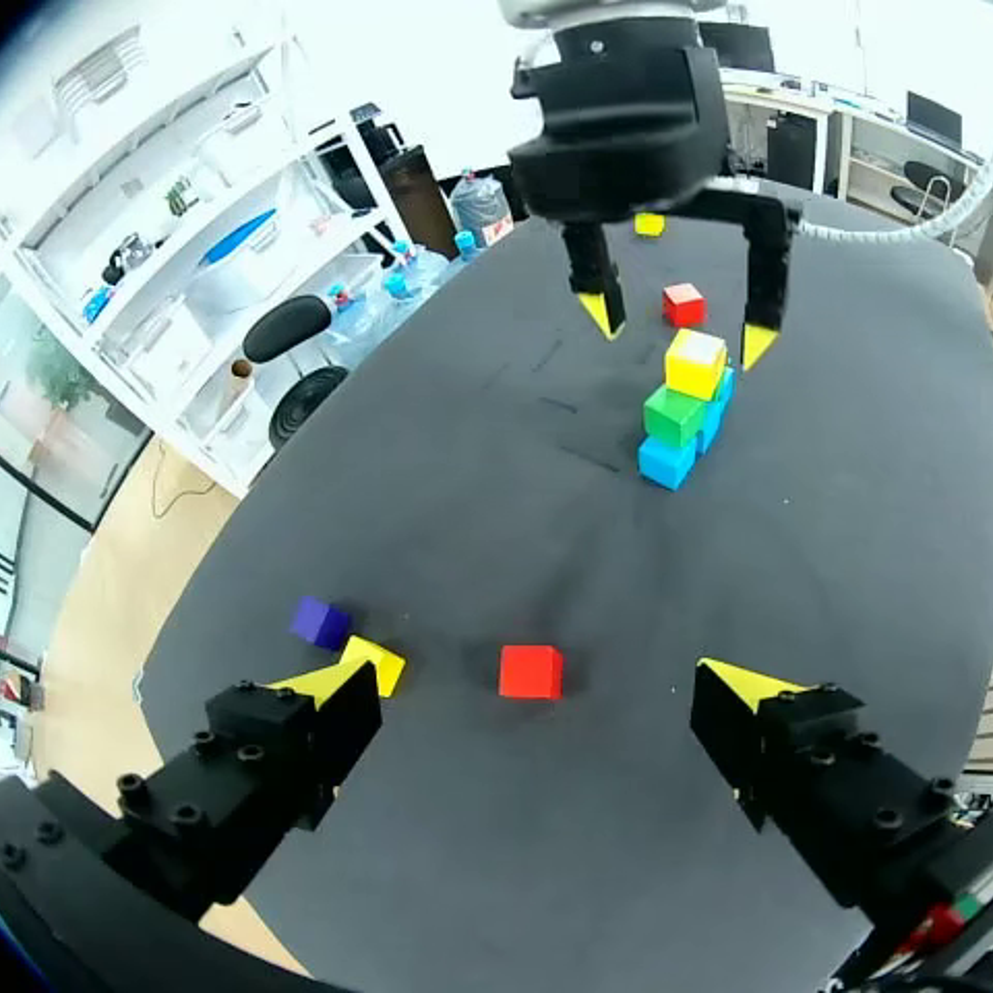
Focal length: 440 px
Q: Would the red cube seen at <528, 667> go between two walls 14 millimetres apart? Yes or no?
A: No.
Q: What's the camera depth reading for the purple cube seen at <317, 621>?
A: 279 millimetres.
